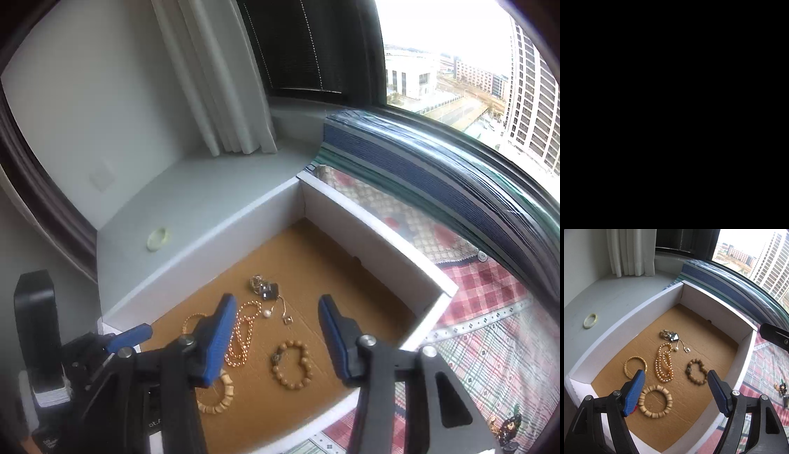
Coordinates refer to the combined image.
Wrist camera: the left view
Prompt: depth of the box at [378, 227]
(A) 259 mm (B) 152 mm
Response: A

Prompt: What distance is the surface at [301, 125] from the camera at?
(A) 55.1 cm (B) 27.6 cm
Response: A

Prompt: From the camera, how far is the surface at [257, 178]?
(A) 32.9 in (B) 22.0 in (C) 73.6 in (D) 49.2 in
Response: B

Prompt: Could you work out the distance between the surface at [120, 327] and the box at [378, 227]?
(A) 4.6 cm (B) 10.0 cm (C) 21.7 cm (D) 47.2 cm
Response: D

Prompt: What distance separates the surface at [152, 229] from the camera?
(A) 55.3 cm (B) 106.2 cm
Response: A

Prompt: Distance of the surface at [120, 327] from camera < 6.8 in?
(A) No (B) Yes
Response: A

